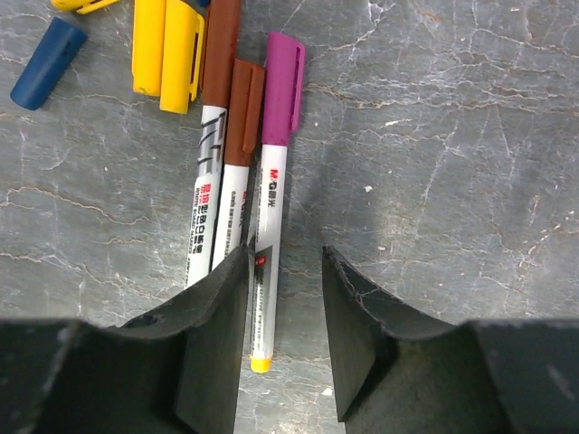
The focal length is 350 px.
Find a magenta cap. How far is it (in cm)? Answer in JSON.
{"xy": [286, 53], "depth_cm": 13.1}
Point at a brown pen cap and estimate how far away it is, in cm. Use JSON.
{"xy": [248, 83], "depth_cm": 13.3}
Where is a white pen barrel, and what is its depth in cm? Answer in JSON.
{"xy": [233, 189], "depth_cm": 14.2}
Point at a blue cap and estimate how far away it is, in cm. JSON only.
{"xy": [63, 40], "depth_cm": 14.2}
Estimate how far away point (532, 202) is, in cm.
13.8
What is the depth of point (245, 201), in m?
0.153
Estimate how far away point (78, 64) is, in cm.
15.2
